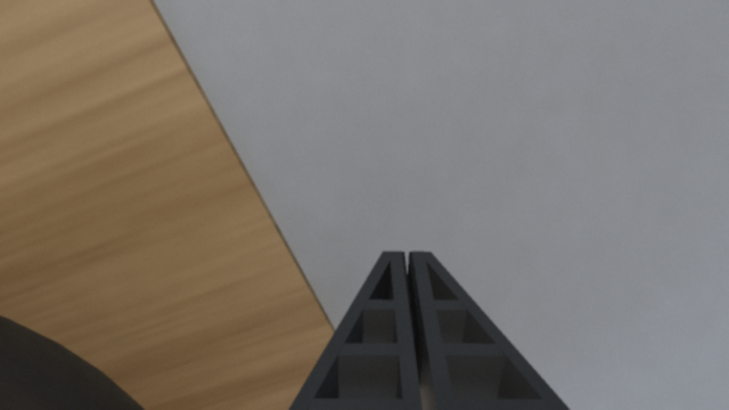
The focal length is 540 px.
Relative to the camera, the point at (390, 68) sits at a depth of 11.1 centimeters.
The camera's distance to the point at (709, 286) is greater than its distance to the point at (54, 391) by 5.3 centimeters.
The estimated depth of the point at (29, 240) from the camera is 12.4 centimeters.
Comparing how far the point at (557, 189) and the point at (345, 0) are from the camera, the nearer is the point at (345, 0).
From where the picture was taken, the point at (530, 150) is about 12.1 centimeters away.
